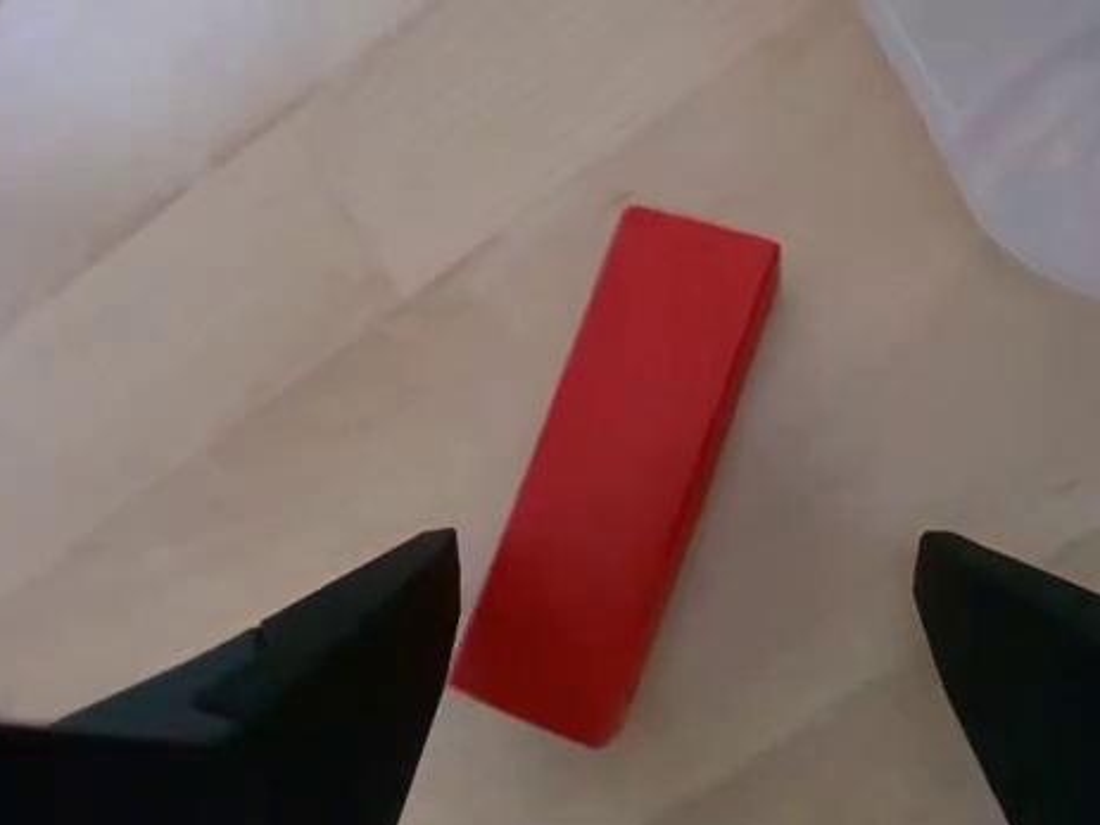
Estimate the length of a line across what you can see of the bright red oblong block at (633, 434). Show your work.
True span ~ 7.7 cm
Opposite edges: (528, 722), (710, 224)
Apparent span = sqrt((710 - 528)**2 + (722 - 224)**2) = 530 px
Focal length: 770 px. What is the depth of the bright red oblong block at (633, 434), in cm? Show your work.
Depth = focal length * true span / apparent span = 770 * 7.7 / 530 = 11.2 cm
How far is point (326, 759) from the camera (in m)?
0.066
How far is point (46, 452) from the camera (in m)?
0.153
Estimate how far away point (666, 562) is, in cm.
11.0
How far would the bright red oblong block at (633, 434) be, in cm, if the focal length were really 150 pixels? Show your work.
Depth = focal length * true span / apparent span = 150 * 7.7 / 530 = 2.2 cm
